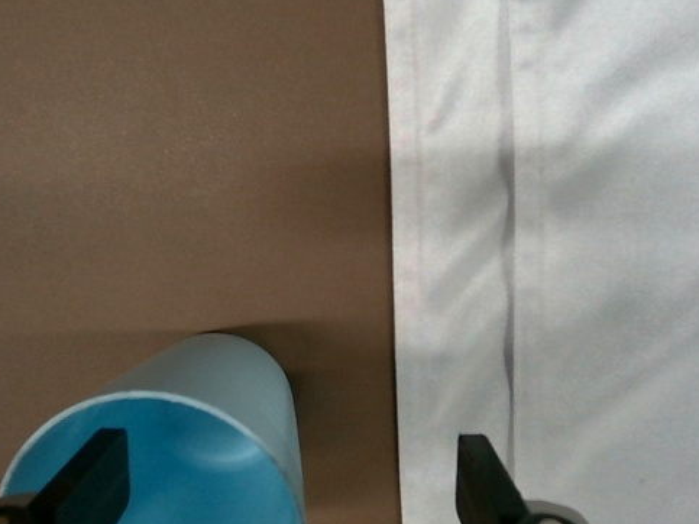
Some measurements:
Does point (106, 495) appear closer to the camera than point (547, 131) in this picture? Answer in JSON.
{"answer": true}
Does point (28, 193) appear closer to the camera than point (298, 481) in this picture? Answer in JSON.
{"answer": false}
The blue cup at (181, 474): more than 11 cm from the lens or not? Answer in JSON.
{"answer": true}
